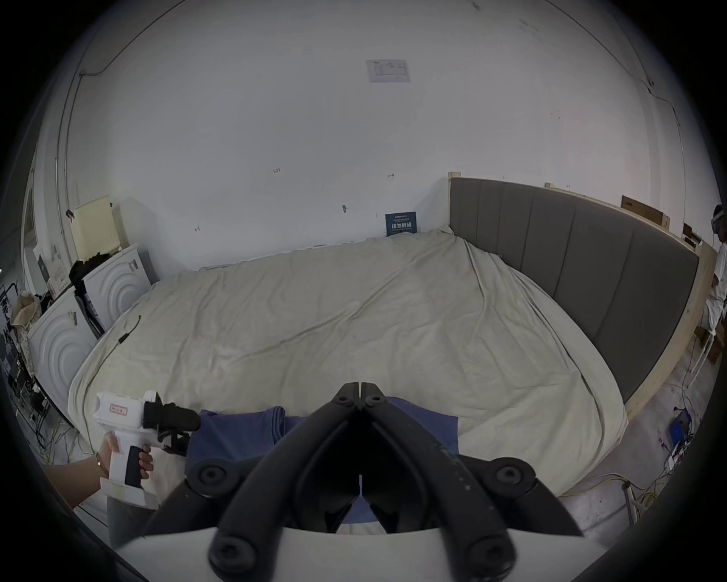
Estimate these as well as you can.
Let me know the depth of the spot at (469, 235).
Approximately 0.861 metres.
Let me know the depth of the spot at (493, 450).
Approximately 0.220 metres.
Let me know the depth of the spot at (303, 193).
Approximately 1.065 metres.
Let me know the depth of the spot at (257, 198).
Approximately 1.051 metres.
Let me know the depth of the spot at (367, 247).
Approximately 0.999 metres.
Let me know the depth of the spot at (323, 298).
Approximately 0.631 metres.
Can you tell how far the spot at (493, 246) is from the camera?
Approximately 0.686 metres.
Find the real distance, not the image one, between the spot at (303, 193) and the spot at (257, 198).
Approximately 0.275 metres.
